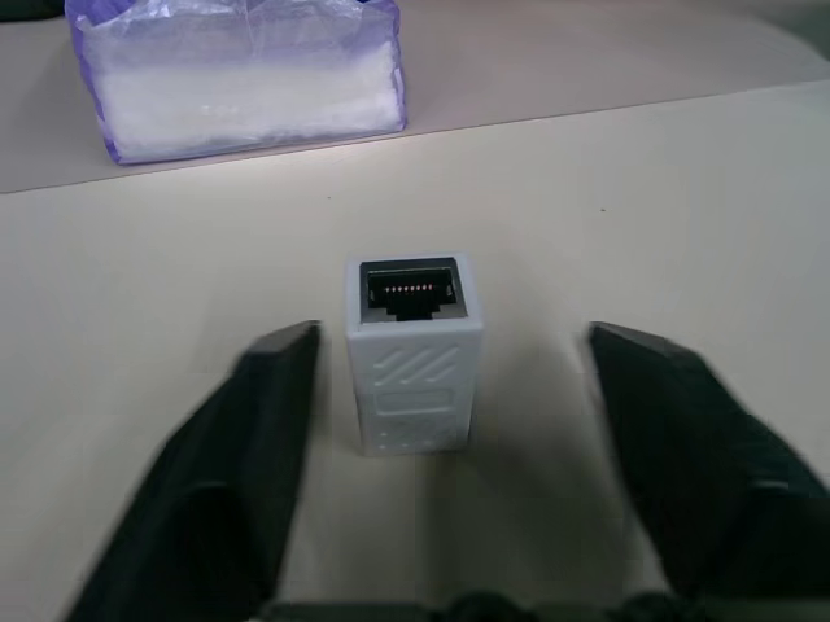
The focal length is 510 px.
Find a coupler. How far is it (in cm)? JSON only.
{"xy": [416, 351], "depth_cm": 8.0}
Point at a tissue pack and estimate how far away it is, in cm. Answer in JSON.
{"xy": [239, 73], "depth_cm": 15.2}
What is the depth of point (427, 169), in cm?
15.4
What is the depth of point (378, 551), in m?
0.082
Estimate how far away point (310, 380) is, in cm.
9.4
